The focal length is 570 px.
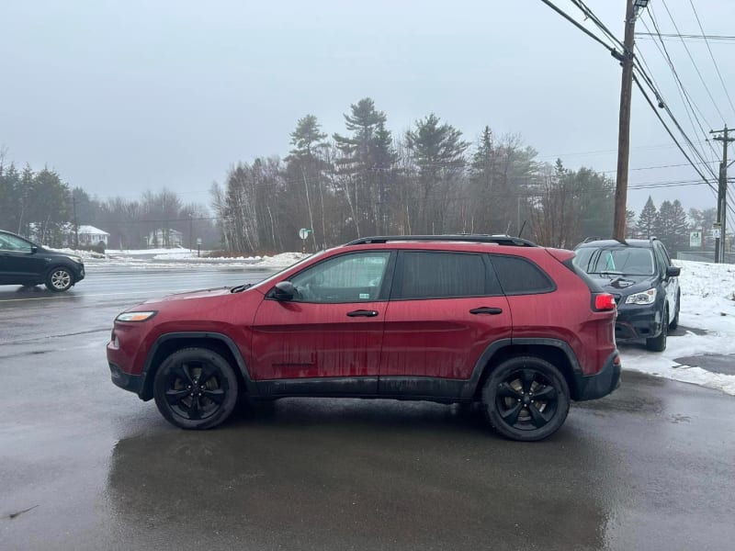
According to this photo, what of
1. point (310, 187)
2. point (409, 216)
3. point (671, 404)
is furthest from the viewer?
point (310, 187)

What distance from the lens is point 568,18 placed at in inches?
411

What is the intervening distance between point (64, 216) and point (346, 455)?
66.0 meters

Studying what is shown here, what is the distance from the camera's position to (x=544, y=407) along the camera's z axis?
4.96 m

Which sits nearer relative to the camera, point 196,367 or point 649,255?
point 196,367

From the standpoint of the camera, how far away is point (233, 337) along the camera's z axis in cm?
495

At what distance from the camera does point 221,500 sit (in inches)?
150

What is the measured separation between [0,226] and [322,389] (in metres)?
62.0

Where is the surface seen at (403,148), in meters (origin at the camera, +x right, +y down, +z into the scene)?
(3.52, -12.34, 55.53)

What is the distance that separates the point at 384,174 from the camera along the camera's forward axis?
2124 inches

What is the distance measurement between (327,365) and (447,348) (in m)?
1.03

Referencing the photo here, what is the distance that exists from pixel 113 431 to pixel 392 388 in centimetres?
252

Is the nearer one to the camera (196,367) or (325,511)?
(325,511)

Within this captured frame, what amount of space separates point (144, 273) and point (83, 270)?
11.9 m

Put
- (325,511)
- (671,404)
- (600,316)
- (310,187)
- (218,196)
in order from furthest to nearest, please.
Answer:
(218,196), (310,187), (671,404), (600,316), (325,511)

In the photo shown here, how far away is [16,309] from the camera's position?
1259 cm

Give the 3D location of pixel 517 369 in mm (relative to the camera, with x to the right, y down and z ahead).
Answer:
(1281, 803, 4887)

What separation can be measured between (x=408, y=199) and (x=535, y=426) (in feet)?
147

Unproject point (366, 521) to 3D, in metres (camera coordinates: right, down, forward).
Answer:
(-0.01, 1.53, 3.56)

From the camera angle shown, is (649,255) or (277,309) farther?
(649,255)

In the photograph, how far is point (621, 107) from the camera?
47.6 ft

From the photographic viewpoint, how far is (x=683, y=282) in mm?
20016

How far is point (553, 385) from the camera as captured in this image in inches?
193
